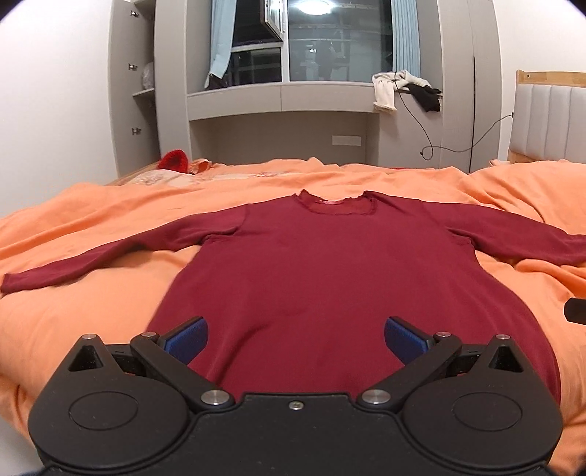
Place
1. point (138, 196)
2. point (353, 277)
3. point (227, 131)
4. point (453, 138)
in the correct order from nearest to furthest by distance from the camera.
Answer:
point (353, 277), point (138, 196), point (453, 138), point (227, 131)

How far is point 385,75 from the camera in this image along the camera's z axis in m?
1.538

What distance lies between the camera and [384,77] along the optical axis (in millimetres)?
1520

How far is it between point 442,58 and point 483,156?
2.520ft

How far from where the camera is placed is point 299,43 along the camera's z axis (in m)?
1.931

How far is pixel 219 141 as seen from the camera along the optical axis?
2169 mm

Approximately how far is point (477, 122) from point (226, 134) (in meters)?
2.010

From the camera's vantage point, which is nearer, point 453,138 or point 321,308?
point 321,308

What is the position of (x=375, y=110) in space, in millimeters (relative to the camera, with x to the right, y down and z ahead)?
(496, -924, 1553)

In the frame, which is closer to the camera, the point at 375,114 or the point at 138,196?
the point at 138,196

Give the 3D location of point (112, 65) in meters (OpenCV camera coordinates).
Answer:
(-1.303, -1.316, 1.236)

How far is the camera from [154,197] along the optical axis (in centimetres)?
55.3

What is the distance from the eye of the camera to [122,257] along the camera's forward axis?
31.3cm

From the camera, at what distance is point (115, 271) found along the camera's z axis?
0.280 metres

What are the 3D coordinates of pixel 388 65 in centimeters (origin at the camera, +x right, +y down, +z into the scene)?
(83.1, -173.5, 199.8)

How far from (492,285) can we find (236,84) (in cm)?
255.9

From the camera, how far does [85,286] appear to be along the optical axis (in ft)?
0.804

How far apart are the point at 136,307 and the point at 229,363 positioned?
117mm

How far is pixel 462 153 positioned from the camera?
1594 mm

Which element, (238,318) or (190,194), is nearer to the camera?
(238,318)

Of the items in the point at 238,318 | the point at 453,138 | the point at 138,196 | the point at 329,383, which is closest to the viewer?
the point at 329,383

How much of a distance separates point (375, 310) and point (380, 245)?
144 mm

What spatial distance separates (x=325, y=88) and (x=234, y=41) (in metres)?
1.177
